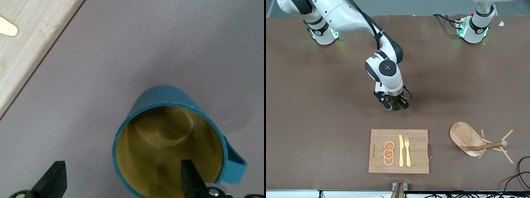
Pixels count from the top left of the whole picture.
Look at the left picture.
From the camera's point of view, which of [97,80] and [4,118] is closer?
[97,80]

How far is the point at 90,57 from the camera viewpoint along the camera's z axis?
0.775 feet

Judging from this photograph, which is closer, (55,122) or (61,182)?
(61,182)

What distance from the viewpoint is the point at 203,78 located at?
0.744ft

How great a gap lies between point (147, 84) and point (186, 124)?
6.3 centimetres

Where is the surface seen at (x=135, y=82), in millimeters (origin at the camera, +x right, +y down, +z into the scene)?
(4, -19, 238)

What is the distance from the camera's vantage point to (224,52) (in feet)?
0.71

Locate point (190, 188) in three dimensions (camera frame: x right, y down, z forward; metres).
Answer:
(0.035, 0.053, 0.124)

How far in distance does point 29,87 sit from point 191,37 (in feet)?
0.66

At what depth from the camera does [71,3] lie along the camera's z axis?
212 millimetres

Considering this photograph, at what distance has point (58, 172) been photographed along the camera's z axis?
0.457ft

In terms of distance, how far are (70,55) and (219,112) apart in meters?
0.18

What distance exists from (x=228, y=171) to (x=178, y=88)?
10.3 cm

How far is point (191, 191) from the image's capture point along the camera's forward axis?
12.2 cm

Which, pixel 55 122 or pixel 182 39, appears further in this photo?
pixel 55 122

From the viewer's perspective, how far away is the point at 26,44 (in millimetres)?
227

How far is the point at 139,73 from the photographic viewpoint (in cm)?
23.5
